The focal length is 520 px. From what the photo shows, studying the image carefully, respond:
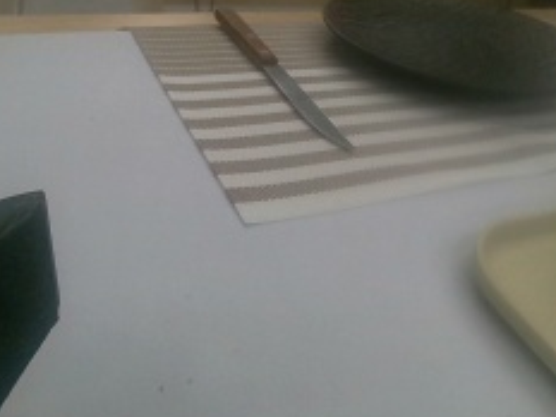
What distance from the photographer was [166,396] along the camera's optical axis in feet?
0.529

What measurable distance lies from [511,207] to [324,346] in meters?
0.136

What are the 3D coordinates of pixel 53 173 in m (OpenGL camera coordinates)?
(-0.105, 0.016, -0.239)

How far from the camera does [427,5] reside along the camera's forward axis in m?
0.461

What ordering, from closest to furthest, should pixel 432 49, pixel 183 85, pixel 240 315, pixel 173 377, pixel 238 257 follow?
pixel 173 377 < pixel 240 315 < pixel 238 257 < pixel 183 85 < pixel 432 49

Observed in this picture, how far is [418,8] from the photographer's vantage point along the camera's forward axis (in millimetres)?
457

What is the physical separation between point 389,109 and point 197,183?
5.73 inches

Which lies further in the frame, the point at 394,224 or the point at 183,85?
the point at 183,85

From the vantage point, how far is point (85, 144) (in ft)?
0.855

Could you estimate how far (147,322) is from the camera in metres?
0.181

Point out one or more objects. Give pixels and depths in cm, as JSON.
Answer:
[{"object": "dark round plate", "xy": [461, 41], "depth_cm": 42.5}, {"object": "knife", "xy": [283, 80], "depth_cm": 34.3}, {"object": "striped placemat", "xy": [418, 140], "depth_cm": 30.3}, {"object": "beige tray", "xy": [540, 298], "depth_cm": 21.3}]

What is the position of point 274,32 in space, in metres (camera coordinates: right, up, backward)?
(-0.003, 0.143, -0.420)

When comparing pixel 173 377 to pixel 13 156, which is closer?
pixel 173 377

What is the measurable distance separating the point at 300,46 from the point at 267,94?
9.5 centimetres

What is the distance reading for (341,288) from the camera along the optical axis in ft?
0.673

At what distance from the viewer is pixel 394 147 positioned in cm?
29.3

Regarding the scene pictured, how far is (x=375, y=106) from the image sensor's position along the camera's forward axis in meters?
0.332

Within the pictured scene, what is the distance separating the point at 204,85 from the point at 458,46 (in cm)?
21.6
